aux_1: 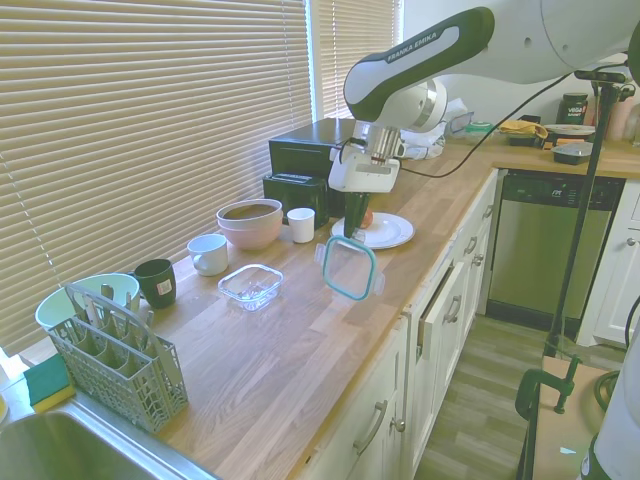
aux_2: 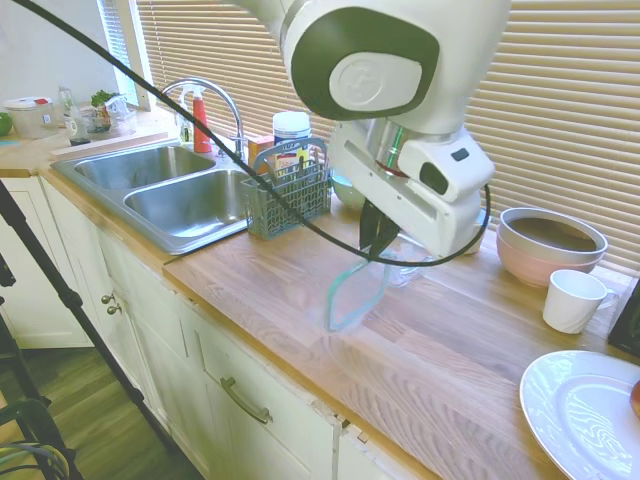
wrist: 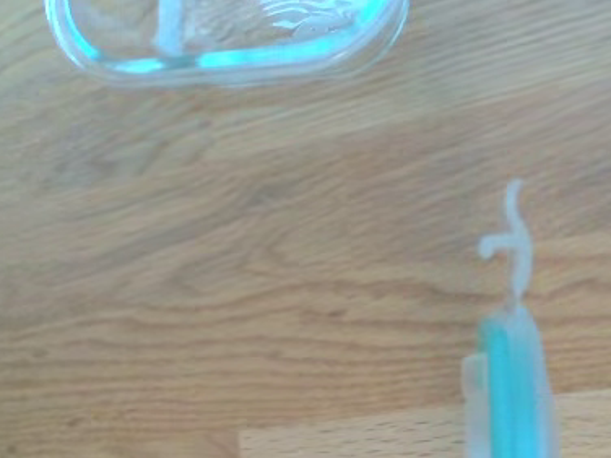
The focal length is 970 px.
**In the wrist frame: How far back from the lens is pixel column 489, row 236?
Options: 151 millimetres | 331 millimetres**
331 millimetres

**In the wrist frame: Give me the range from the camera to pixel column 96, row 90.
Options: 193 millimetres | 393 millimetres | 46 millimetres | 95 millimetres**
393 millimetres

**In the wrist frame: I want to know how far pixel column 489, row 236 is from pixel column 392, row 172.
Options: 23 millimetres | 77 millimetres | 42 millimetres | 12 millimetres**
42 millimetres

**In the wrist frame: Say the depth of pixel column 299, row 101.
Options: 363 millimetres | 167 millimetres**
363 millimetres

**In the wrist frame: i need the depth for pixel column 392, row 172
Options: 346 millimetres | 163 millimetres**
346 millimetres

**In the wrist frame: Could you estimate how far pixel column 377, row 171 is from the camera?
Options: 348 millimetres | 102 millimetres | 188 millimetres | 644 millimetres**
348 millimetres

